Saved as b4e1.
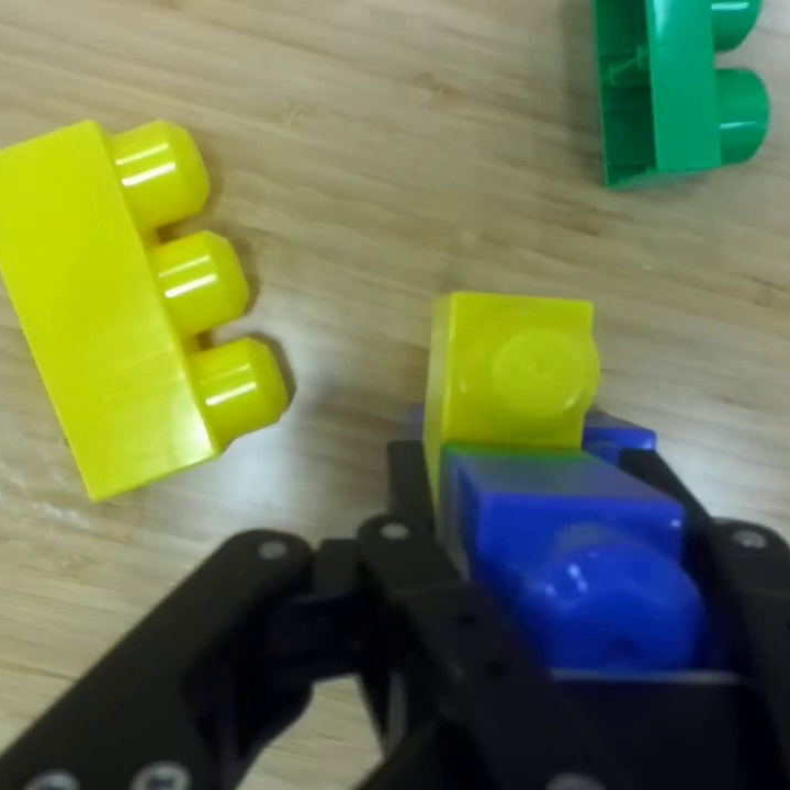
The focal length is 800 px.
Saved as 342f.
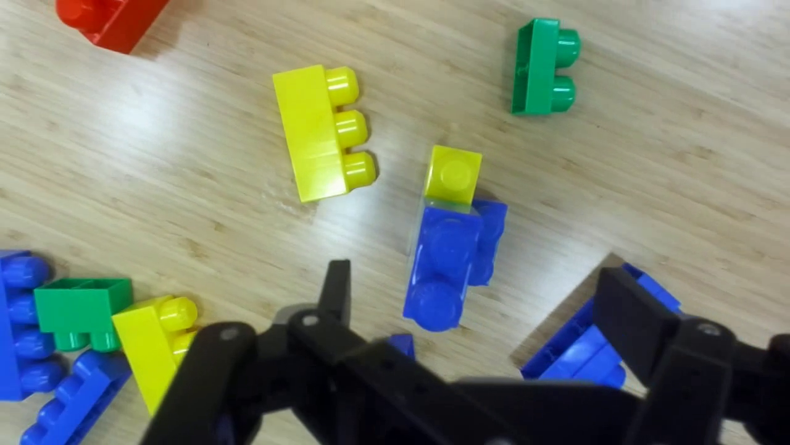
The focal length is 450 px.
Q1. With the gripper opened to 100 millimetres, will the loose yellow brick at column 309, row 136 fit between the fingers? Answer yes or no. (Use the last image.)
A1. Yes

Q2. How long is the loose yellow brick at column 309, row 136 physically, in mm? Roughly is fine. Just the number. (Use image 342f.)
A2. 94

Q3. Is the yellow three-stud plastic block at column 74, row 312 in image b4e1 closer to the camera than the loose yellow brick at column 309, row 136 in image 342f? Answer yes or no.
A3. Yes

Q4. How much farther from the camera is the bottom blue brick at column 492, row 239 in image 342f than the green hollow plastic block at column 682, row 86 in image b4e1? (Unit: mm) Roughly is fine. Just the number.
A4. 113

